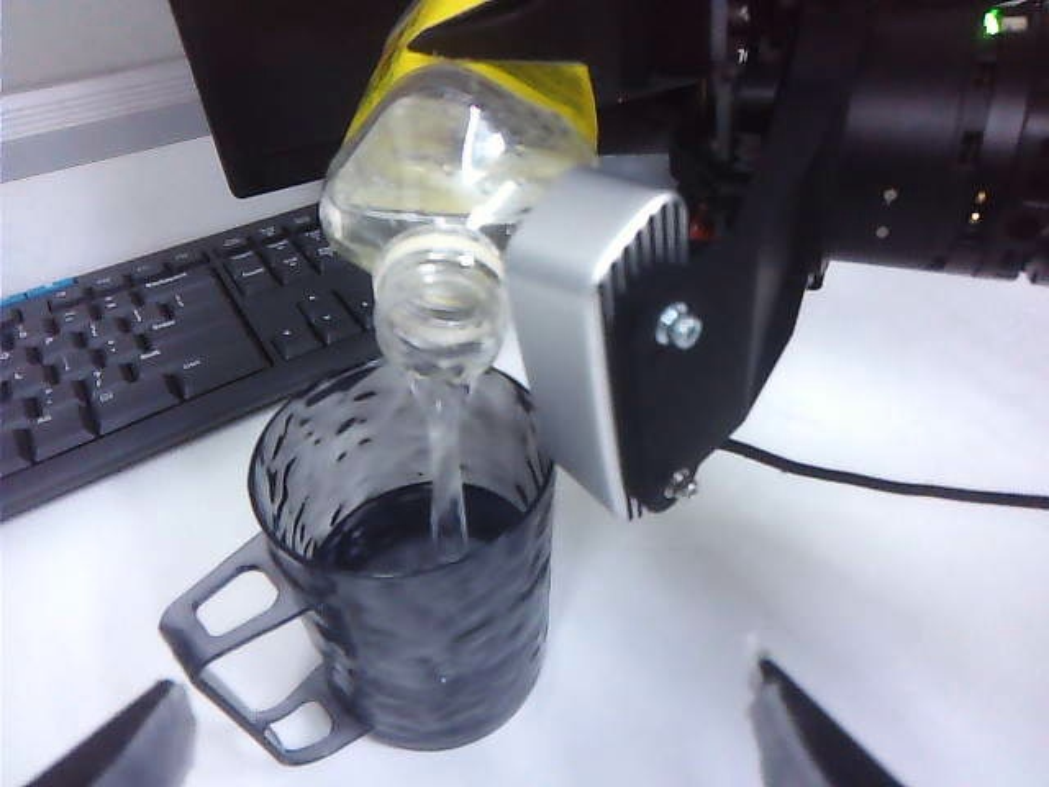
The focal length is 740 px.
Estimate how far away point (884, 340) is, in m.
0.367
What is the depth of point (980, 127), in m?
0.140
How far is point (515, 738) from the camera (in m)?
0.231
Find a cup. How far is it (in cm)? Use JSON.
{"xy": [431, 646], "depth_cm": 18.7}
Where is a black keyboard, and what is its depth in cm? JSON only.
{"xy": [133, 356], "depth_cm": 33.0}
